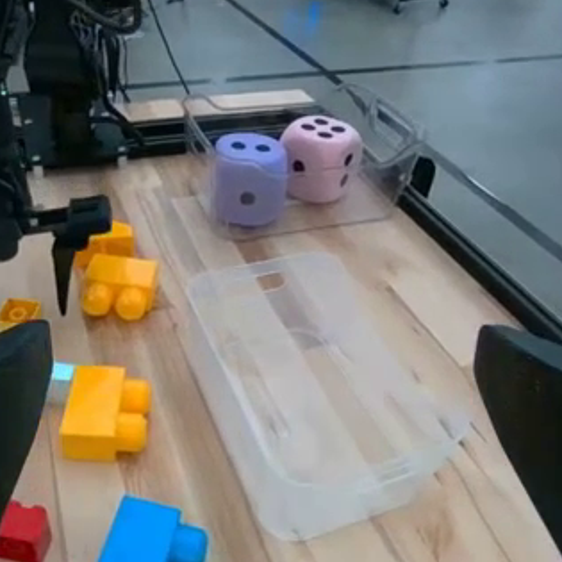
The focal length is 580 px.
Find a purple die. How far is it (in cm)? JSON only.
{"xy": [250, 175], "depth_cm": 62.5}
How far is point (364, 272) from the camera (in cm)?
61.7
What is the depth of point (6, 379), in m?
0.088
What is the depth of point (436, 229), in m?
0.672
